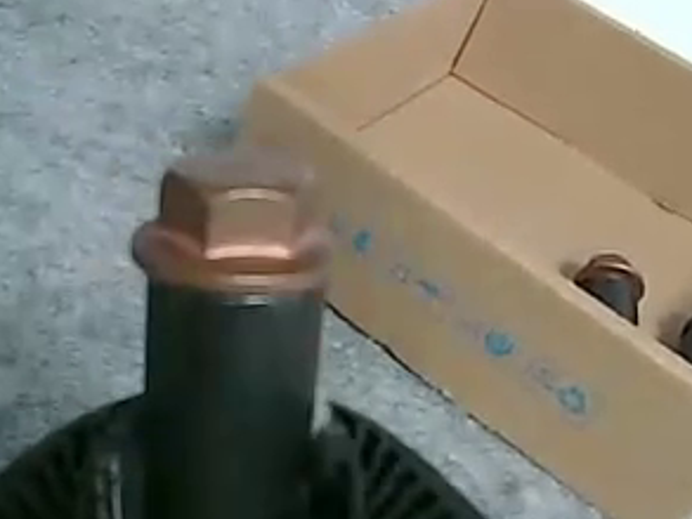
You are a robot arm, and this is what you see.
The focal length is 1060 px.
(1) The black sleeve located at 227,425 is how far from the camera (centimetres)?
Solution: Roughly 10.9 centimetres from the viewpoint.
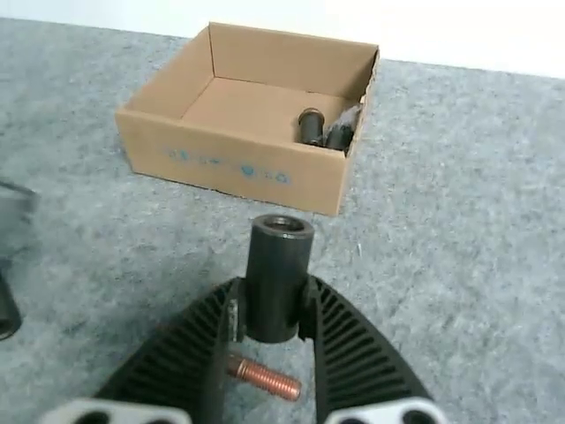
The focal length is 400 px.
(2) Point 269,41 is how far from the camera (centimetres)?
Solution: Roughly 34.2 centimetres from the viewpoint.
